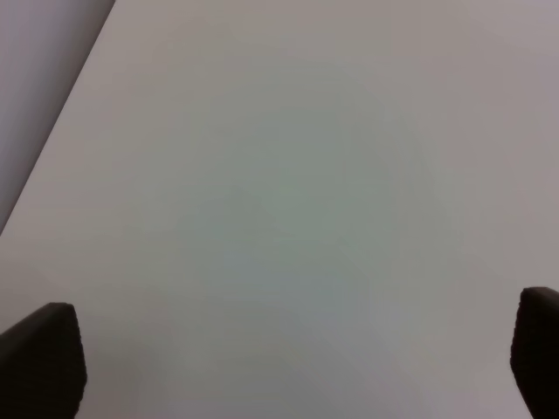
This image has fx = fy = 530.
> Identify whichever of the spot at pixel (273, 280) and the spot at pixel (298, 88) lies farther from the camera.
the spot at pixel (298, 88)
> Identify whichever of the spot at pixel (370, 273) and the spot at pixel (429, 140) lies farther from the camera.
the spot at pixel (429, 140)
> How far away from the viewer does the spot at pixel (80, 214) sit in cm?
40.8 cm
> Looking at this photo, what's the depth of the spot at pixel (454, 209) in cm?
40.8 cm
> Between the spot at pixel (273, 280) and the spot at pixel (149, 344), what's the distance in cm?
9.4 cm
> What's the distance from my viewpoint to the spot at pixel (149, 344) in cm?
35.8 cm
